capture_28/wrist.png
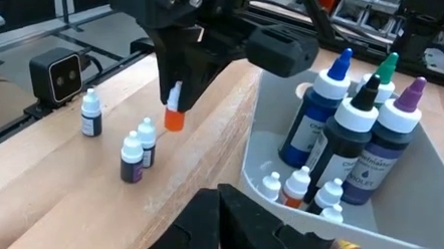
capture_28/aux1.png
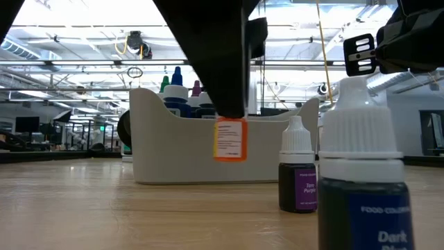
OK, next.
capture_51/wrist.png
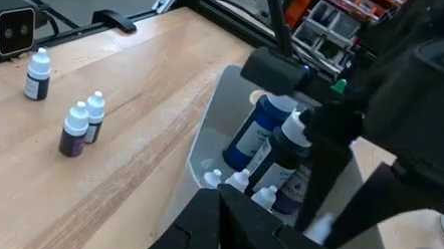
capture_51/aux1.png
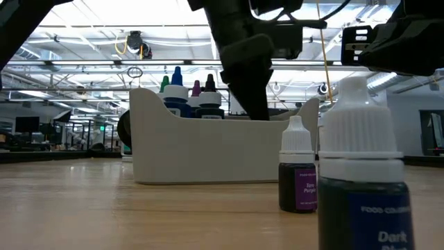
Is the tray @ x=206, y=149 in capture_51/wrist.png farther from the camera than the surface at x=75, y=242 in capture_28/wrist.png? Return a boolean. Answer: true
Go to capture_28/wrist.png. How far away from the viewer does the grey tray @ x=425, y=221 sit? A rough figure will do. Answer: 0.24 m
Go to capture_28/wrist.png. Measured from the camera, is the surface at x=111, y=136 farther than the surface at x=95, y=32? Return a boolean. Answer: false
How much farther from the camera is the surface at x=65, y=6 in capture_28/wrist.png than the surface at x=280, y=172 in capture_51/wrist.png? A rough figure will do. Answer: 2.10 m
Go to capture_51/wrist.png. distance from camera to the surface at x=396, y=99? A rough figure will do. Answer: 0.13 m
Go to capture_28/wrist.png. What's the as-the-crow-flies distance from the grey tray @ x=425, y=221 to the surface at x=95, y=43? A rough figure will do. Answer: 2.39 m
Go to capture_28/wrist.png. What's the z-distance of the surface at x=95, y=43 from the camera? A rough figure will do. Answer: 2.28 m
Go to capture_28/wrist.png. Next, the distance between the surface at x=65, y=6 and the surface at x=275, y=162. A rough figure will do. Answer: 2.56 m
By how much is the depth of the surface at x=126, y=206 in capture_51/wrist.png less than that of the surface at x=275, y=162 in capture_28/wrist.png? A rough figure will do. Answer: 0.09 m
